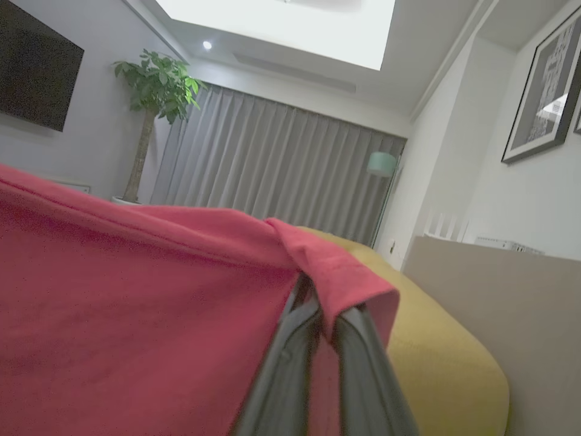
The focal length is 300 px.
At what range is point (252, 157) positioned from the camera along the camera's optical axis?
4051 mm

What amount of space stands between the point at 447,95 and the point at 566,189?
4.638 ft

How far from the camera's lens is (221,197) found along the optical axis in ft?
13.417

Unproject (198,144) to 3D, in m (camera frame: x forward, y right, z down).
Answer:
(4.172, -1.204, -0.962)

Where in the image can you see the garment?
[117,303]

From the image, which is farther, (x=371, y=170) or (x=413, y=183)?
(x=371, y=170)

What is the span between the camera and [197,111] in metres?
4.196

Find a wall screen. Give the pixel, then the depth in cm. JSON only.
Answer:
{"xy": [2, 67], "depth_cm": 217.4}

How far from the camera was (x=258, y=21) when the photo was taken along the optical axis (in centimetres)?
294.8

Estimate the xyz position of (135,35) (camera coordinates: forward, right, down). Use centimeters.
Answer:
(325.0, -154.5, -182.4)

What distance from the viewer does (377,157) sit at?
128.44 inches

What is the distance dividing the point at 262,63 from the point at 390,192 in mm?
2263

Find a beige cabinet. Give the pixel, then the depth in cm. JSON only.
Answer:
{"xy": [571, 327], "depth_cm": 44.0}

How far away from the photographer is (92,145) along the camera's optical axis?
3.139m

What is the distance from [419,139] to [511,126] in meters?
1.236

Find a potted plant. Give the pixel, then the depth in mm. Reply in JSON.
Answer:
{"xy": [156, 97], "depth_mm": 3397}

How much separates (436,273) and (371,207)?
2627mm

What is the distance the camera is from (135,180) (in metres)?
3.554

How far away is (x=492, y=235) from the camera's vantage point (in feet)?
4.436

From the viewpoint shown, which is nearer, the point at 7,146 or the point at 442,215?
the point at 442,215

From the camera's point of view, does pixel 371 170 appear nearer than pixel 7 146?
No
